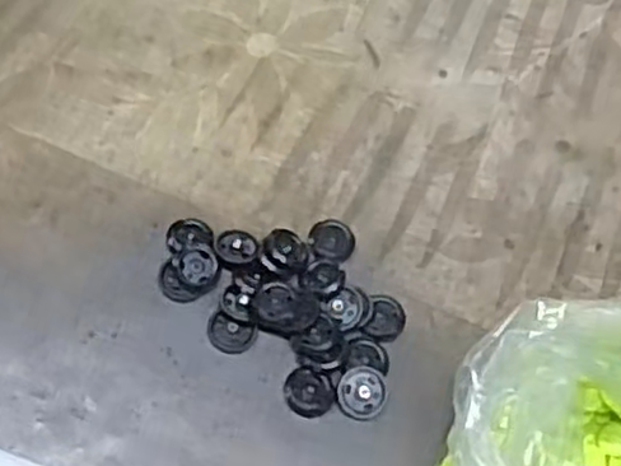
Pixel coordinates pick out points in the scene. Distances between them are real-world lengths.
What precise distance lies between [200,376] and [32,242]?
9.2 cm

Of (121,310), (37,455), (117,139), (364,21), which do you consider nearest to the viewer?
(37,455)

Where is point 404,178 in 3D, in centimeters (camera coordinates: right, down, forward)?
(4.3, -2.5, 41.1)

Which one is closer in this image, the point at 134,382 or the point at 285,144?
the point at 134,382

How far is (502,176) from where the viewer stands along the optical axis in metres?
0.421

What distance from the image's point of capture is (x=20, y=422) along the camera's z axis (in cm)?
33.1

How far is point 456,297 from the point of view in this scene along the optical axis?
0.388 meters

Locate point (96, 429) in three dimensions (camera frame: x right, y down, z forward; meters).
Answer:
(-0.082, 0.076, 0.334)

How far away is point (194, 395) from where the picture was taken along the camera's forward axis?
34.8 cm

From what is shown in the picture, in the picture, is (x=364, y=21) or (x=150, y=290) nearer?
(x=150, y=290)

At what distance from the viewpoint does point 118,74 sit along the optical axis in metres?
0.412

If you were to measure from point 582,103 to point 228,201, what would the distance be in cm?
18.8

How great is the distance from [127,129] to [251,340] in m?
0.117

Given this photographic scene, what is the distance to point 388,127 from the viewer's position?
0.423 m

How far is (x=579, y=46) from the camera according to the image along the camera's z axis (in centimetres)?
46.5

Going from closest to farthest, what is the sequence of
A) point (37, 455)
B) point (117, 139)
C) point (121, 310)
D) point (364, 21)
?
point (37, 455) < point (121, 310) < point (117, 139) < point (364, 21)

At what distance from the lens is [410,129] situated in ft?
1.394

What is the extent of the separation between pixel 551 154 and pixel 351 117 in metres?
0.097

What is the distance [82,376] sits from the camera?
343 mm

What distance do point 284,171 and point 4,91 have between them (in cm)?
13.6

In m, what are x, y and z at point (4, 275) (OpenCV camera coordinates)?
(-0.127, 0.018, 0.357)

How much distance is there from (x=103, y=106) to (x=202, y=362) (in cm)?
13.3

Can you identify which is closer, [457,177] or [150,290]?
[150,290]
